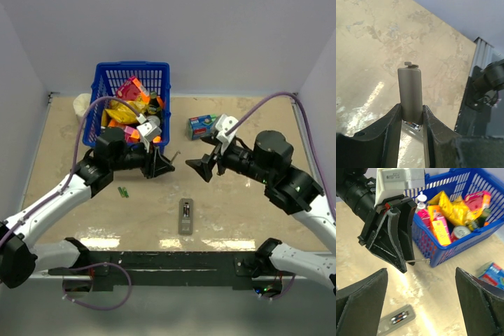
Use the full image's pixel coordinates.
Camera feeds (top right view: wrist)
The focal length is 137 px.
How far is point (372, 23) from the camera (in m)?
0.474
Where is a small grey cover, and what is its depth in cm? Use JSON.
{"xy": [409, 89], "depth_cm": 12.3}
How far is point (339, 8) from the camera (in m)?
0.447
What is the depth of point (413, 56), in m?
0.485
